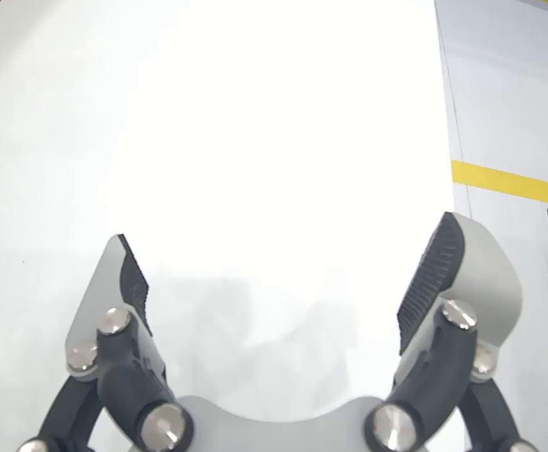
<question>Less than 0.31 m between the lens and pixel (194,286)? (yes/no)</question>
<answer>yes</answer>
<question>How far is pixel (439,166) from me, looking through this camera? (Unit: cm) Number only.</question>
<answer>25</answer>
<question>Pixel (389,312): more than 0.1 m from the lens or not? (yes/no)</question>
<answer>yes</answer>
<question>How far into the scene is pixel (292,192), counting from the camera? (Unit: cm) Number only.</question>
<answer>23</answer>
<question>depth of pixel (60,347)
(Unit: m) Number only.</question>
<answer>0.19</answer>
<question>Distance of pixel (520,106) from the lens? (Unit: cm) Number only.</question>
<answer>126</answer>
